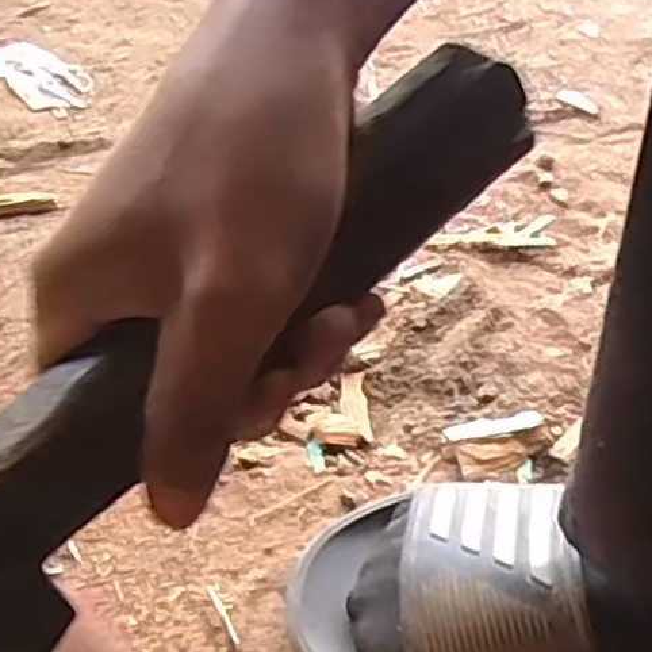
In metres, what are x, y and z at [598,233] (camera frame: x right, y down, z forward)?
(0.196, -0.069, 0.673)

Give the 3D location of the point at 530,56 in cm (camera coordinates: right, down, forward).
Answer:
(18.6, -24.8, 82.5)

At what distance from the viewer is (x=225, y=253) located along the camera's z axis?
182mm

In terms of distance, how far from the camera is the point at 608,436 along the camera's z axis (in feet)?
1.032

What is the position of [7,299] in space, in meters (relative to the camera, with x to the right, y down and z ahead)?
(-0.222, -0.018, 0.596)

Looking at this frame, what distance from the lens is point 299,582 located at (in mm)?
457

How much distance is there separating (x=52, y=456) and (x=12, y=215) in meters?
0.499

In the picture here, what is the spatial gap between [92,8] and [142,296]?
745 mm

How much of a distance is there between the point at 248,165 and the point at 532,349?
1.449 ft

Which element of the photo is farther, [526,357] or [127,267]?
[526,357]

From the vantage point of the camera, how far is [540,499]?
457 mm

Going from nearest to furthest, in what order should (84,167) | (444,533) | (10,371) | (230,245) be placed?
(230,245) < (444,533) < (10,371) < (84,167)

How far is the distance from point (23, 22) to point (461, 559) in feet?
2.193

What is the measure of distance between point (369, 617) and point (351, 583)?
3.0cm

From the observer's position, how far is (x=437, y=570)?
0.427m

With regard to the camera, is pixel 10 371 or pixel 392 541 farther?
pixel 10 371

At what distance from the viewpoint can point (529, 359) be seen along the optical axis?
59.0 cm

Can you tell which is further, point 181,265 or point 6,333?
point 6,333

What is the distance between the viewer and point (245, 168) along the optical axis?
18.1 centimetres

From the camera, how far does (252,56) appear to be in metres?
0.186

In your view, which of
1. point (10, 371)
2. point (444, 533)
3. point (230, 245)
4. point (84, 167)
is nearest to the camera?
point (230, 245)

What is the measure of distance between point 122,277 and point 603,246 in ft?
1.739

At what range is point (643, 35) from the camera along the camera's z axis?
83.1 cm
